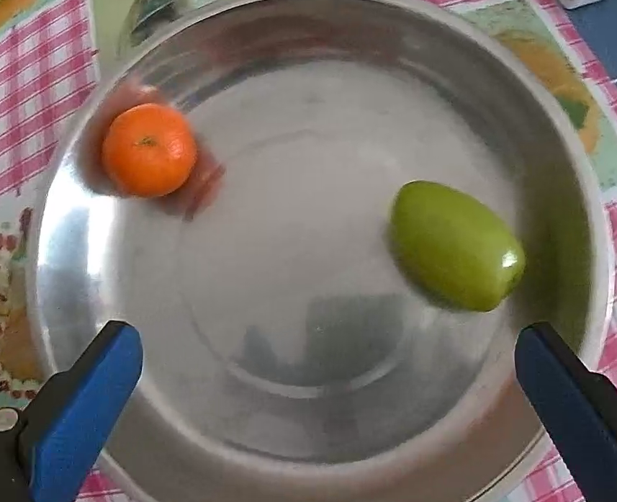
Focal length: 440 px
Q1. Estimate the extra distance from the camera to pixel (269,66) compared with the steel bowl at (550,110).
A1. Approx. 0.046 metres

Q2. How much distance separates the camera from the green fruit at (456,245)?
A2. Approx. 0.144 metres

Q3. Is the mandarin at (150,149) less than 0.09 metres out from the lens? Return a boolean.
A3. False

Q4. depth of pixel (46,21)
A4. Approx. 0.223 metres

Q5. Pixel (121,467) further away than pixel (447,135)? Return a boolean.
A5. False

